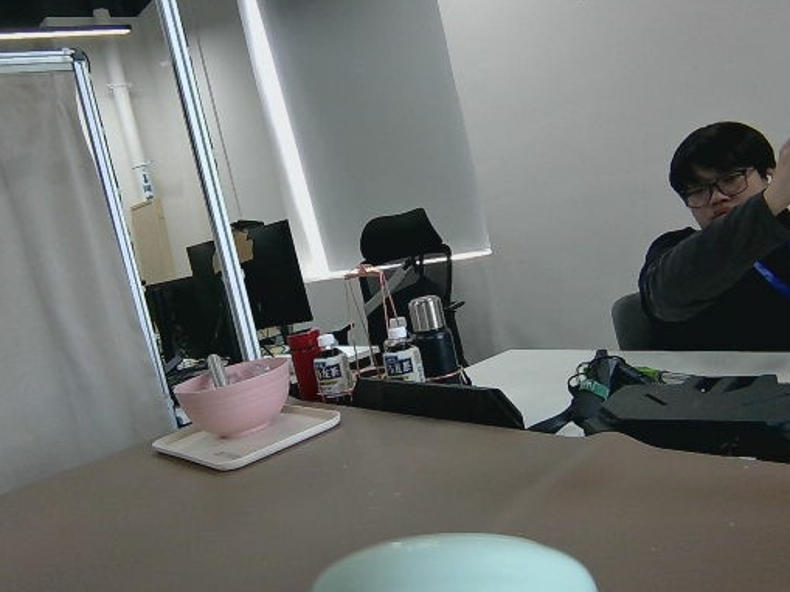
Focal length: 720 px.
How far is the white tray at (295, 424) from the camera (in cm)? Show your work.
Actual size ~ 26.7 cm
Edge pixels: (173, 455), (339, 420)
Apparent size = sqrt((339 - 173)**2 + (455 - 420)**2) = 170 px
Depth = focal length * actual size / apparent size = 720 * 26.7 / 170 = 113.1 cm
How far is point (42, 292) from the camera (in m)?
1.74
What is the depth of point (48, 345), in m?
1.74
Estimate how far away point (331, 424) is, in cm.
111.3
